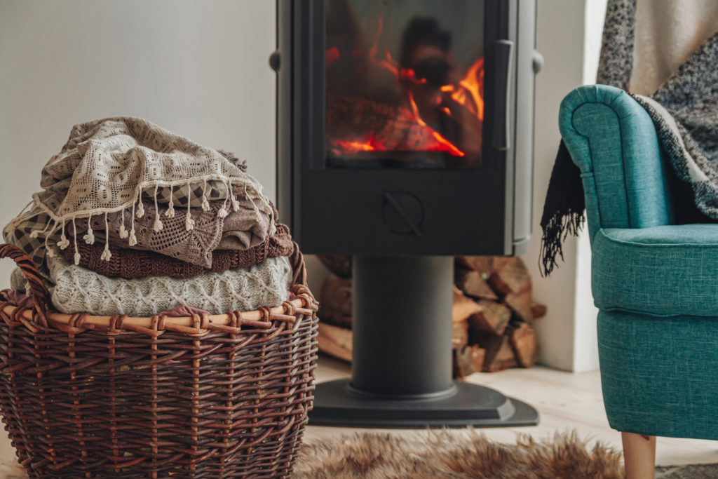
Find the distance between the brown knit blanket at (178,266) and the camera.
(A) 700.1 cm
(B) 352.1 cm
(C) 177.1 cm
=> C
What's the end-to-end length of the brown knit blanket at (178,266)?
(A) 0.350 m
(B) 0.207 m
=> A
